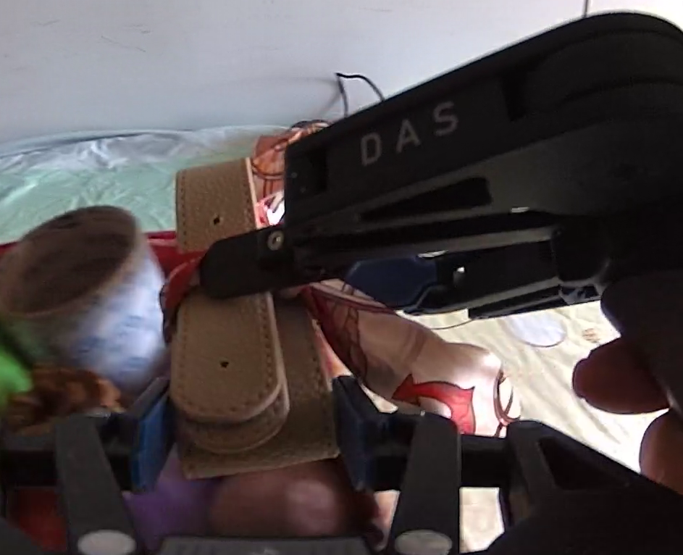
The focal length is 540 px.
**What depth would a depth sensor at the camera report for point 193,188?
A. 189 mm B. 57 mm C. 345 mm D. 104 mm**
A

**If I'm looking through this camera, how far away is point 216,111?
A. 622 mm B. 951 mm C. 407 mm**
A

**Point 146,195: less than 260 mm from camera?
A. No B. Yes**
A

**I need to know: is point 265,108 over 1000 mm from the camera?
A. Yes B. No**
B

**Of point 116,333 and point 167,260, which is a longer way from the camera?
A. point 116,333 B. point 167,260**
B

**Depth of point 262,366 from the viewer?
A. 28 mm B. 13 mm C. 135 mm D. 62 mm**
C

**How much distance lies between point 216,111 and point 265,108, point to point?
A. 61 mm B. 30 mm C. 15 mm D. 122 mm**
A

